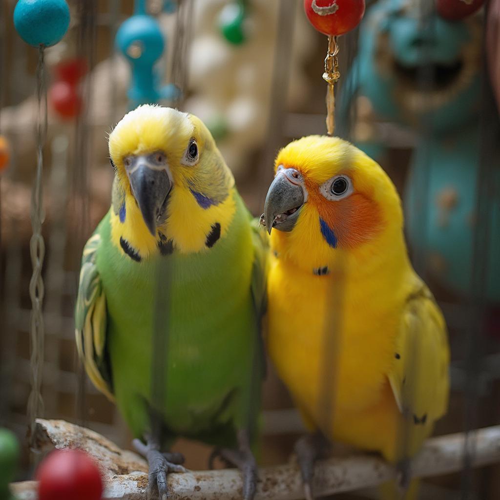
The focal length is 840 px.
Would you say the blue toy ball seen at x=140, y=39 is wider than 40 mm?
Answer:
Nope.
What's the distance to the blue toy ball seen at x=140, y=39 from the camera position? A rough figure will do.
Answer:
326 mm.
